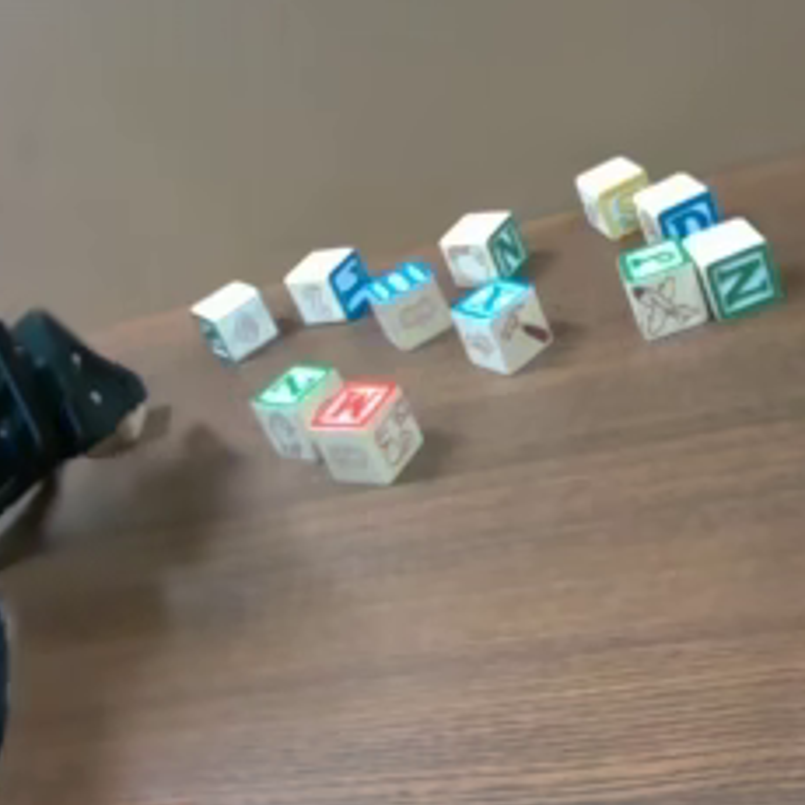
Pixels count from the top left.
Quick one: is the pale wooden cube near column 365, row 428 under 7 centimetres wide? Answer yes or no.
yes
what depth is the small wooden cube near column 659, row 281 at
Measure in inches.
approx. 19.1 inches
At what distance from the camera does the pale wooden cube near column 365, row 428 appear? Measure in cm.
approx. 45.4 centimetres
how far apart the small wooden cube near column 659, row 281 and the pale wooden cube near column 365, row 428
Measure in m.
approx. 0.137 metres
